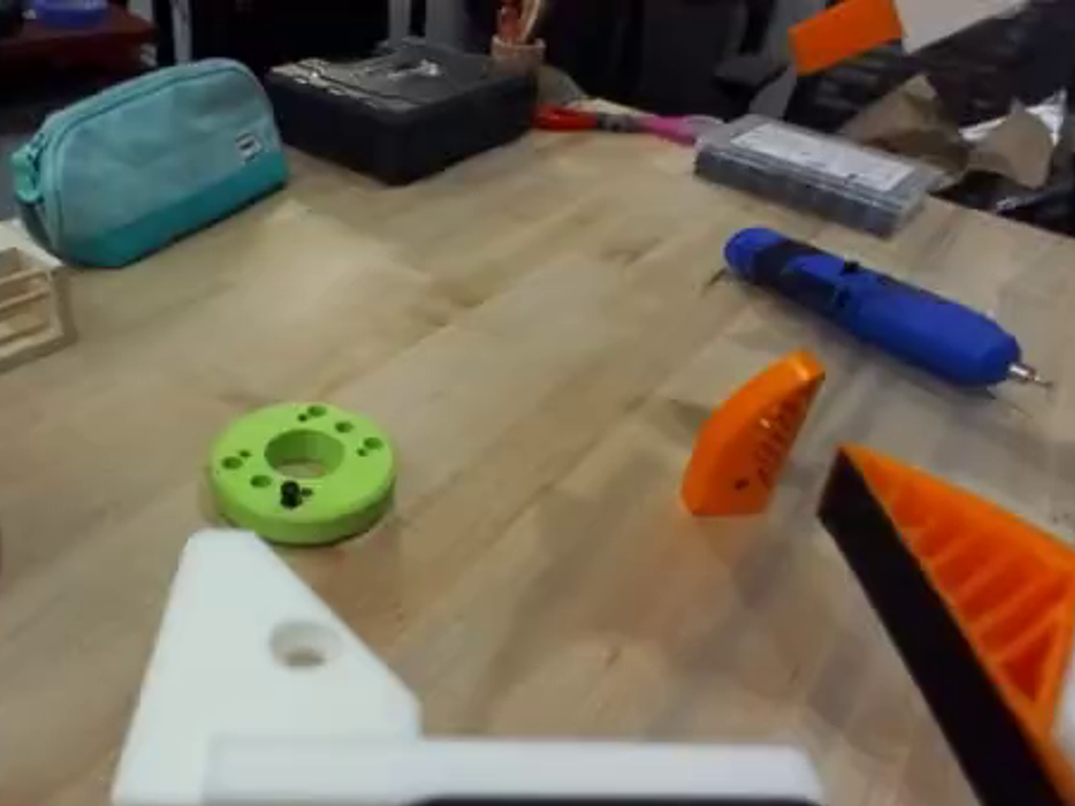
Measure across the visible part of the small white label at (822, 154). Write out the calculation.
True span ~ 14.8 cm
Edges: (748, 131), (902, 180)
Apparent span = sqrt((902 - 748)**2 + (180 - 131)**2) = 162 px
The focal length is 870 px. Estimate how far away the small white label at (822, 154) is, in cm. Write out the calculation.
Depth = focal length * true span / apparent span = 870 * 14.8 / 162 = 79.5 cm
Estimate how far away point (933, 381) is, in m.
0.57
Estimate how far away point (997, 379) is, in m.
0.55
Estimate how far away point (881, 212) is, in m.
0.75
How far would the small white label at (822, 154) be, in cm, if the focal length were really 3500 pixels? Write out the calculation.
Depth = focal length * true span / apparent span = 3500 * 14.8 / 162 = 319.8 cm
